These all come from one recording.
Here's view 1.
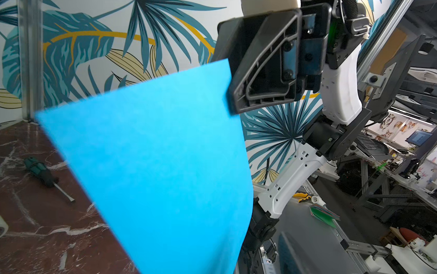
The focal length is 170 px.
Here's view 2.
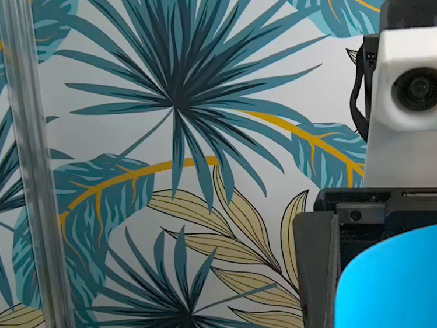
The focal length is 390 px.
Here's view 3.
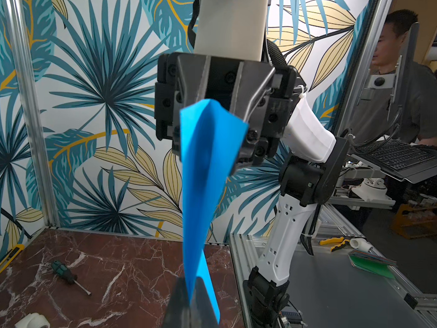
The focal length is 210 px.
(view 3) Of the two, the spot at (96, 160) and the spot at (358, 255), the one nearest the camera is the spot at (96, 160).
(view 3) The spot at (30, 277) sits 21.0 inches from the camera.
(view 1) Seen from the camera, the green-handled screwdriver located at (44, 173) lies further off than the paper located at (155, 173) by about 15.7 inches.
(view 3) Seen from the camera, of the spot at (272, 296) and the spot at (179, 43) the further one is the spot at (179, 43).
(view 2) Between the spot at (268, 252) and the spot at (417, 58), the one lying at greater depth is the spot at (268, 252).
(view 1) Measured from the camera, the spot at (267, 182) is 33.8 inches away.
